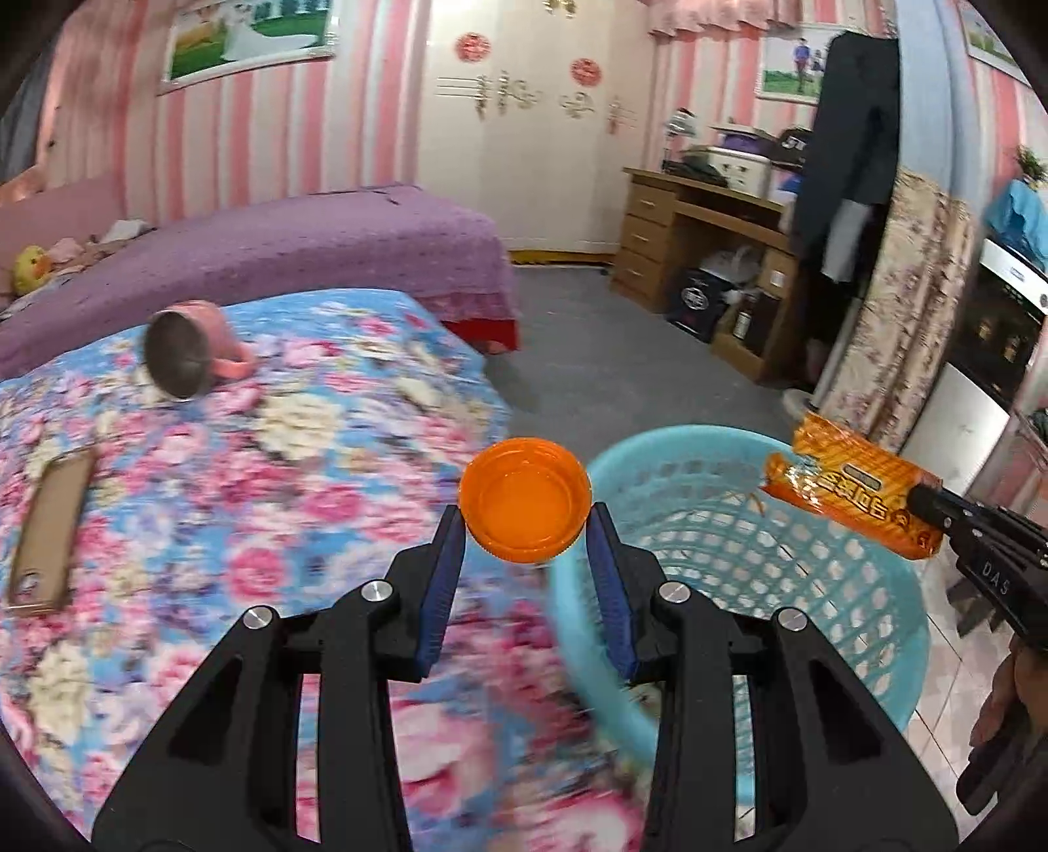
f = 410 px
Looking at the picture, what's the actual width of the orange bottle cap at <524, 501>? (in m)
0.038
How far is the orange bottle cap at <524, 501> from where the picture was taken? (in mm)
117
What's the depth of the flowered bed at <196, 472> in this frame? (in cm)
19.1
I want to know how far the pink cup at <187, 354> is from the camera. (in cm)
25.0
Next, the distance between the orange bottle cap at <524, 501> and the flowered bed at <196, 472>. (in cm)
21.8
